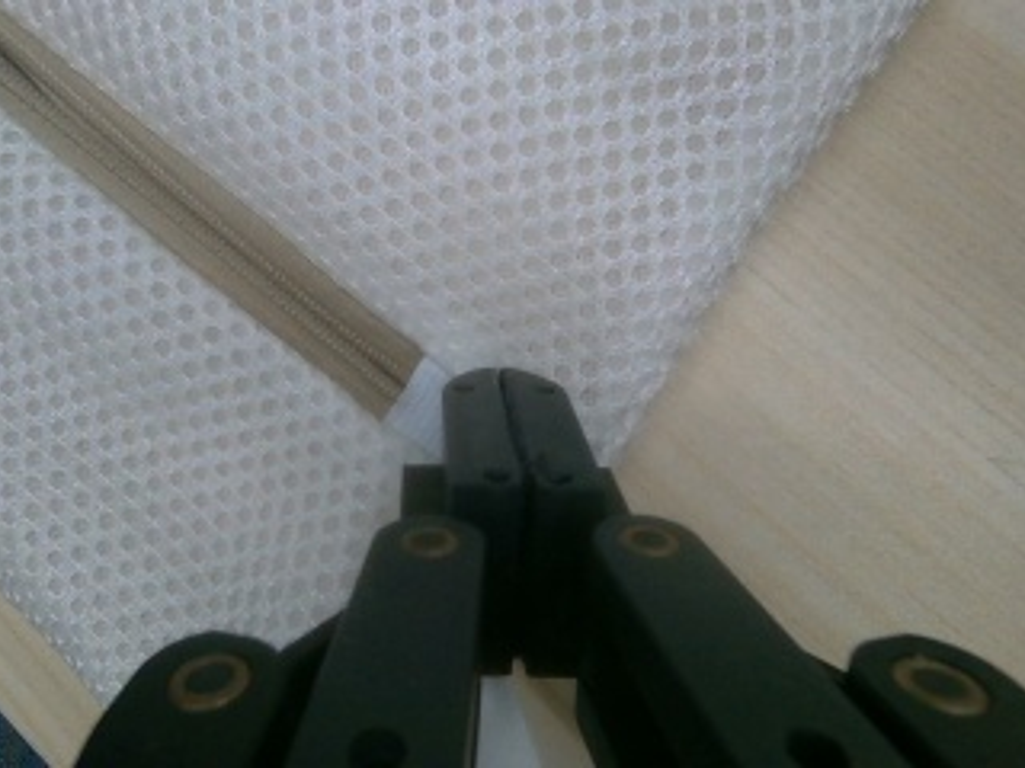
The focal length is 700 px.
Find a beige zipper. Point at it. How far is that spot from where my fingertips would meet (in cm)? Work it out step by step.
Where the fingertips would meet: pixel (489, 437), depth ≈ 11.2 cm
Beige zipper: pixel (229, 248), depth ≈ 9.9 cm
Ahead = object depth − fingertip depth = 9.9 − 11.2 = -1.3 cm
Right of the fingertips ≈ -3.8 cm
Down from the fingertips ≈ -2.8 cm
Distance = √(ahead² + right² + down²) = √((-1.3)² + (-3.8)² + (-2.8)²) = 4.9 cm
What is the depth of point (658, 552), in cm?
6.5
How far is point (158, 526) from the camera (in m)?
0.10
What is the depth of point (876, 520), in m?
0.10
